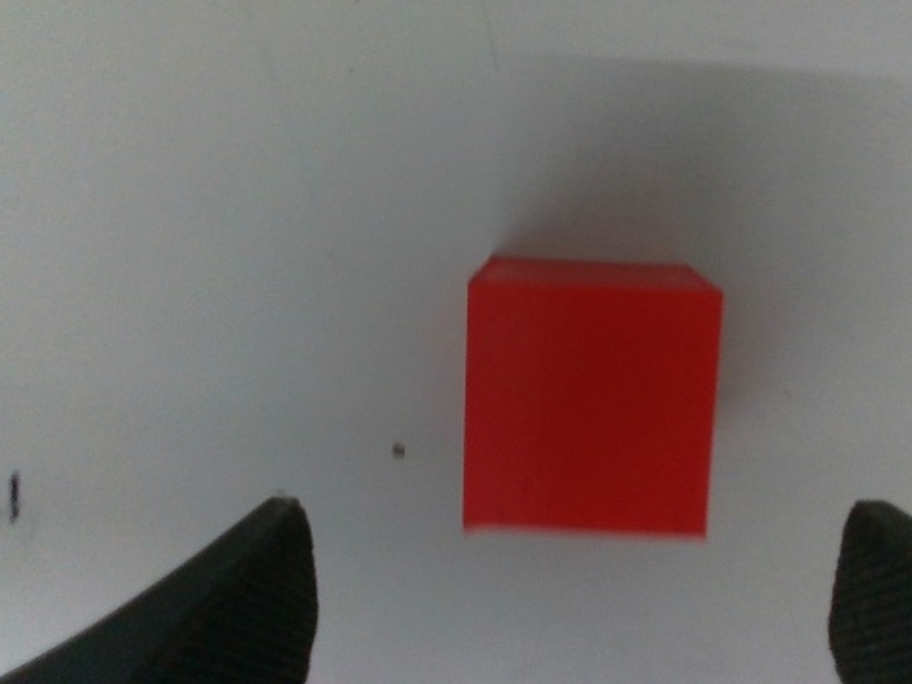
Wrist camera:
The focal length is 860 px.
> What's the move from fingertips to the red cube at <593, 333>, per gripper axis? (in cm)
Right by 0.7 cm, up by 1.4 cm, forward by 5.7 cm.
